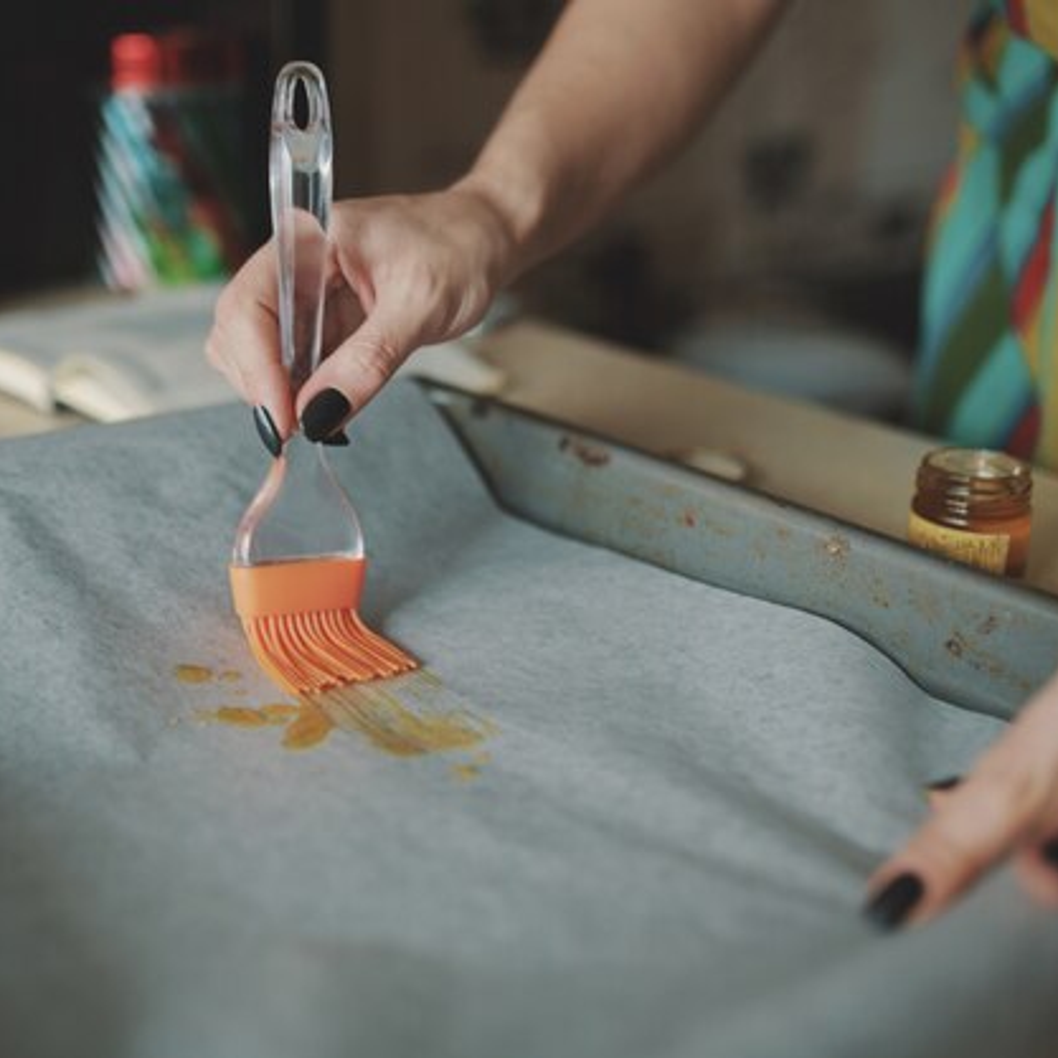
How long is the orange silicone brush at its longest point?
Around 20.9 cm long.
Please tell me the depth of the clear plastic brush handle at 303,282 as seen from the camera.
The clear plastic brush handle at 303,282 sits about 79.4 cm away.
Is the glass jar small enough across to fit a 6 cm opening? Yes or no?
yes
